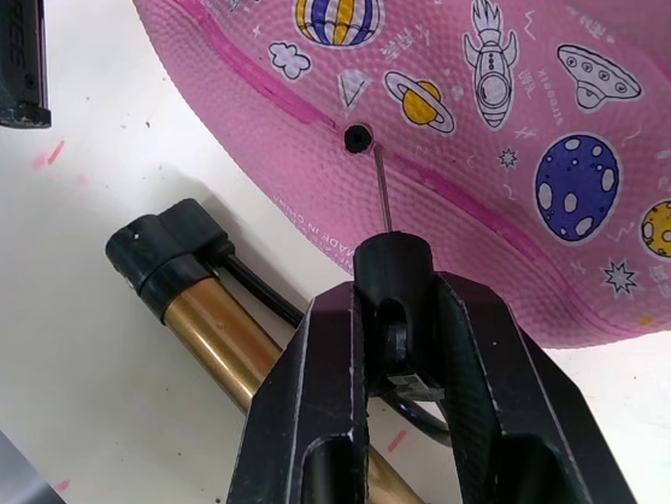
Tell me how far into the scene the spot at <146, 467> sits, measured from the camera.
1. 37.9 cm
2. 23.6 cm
2
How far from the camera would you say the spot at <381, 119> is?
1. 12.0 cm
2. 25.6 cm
1
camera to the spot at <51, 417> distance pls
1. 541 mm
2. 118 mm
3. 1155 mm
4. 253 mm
4
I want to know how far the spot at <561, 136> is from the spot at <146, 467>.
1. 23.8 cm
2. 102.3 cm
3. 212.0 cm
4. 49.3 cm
1
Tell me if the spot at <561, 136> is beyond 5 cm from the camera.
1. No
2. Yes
2
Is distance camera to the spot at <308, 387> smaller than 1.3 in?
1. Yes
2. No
2
